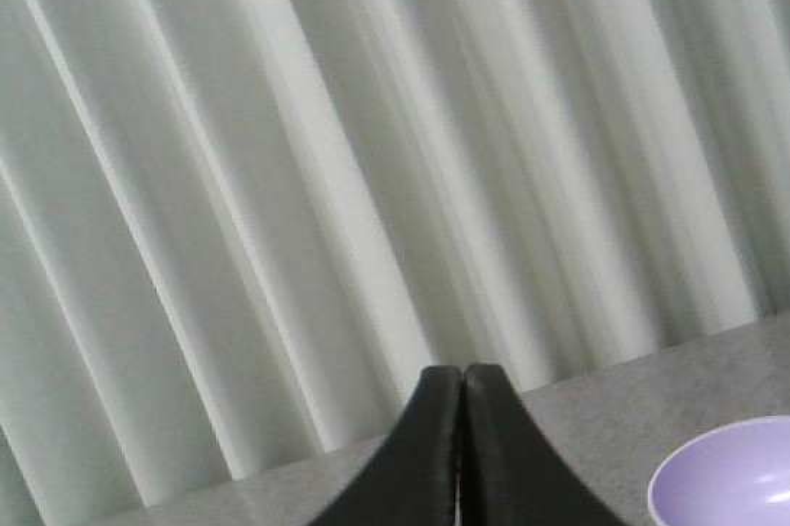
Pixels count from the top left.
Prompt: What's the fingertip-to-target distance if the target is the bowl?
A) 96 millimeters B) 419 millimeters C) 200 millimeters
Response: B

